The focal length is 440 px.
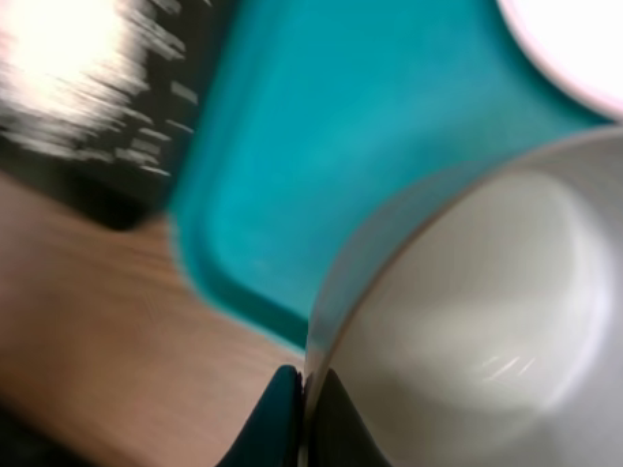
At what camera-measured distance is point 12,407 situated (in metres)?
0.323

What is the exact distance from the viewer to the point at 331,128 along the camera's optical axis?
240mm

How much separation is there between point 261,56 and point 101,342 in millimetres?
213

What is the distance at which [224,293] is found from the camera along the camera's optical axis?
10.19 inches

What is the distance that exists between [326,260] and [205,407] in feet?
0.414

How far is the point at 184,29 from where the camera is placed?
10.05 inches

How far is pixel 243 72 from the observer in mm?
239

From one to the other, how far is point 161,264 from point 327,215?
0.113m

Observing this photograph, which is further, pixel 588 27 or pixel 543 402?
pixel 588 27

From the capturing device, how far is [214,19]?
250mm

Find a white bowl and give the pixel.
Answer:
(513,313)

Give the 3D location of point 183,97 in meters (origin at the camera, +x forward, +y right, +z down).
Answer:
(0.261, -0.076, -0.081)

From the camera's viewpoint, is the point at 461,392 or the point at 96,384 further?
the point at 96,384

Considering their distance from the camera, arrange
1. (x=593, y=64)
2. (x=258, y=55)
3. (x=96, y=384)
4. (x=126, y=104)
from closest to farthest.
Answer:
(x=593, y=64) < (x=258, y=55) < (x=126, y=104) < (x=96, y=384)

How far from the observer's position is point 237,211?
259 millimetres

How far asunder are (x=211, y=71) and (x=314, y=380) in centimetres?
21.6

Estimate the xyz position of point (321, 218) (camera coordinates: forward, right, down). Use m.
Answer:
(0.247, 0.005, -0.008)

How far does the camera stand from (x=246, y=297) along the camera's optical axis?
26.1 cm
